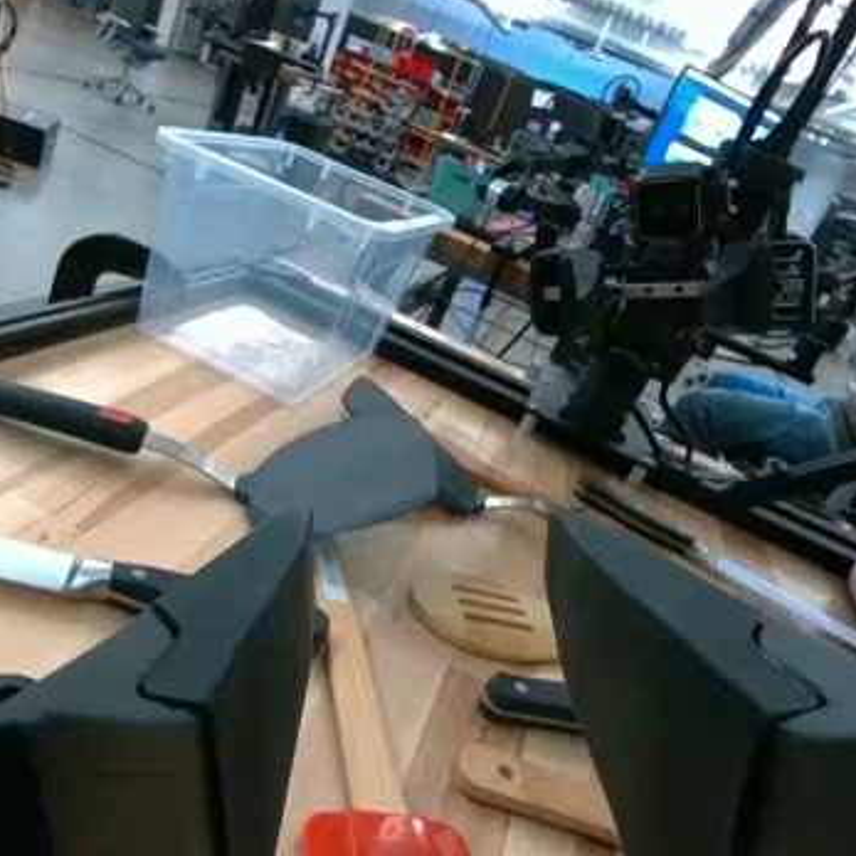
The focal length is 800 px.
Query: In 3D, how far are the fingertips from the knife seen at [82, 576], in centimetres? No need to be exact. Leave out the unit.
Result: 25
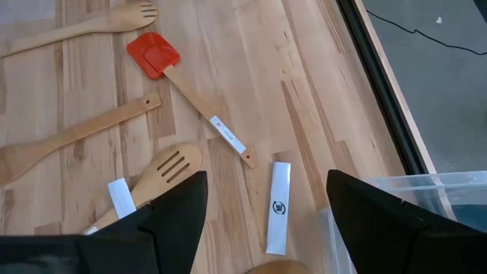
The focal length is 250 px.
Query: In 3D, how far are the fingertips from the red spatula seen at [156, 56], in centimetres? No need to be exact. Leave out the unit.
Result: 38
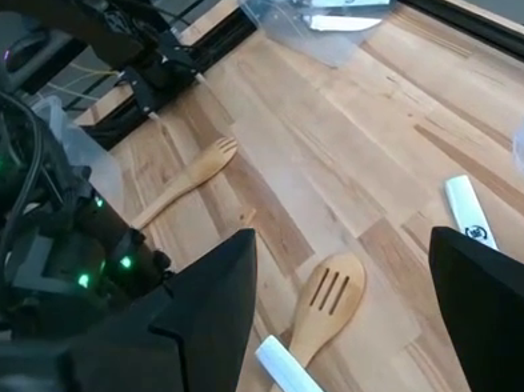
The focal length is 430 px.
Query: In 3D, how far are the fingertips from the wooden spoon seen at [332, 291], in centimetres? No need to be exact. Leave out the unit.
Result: 34
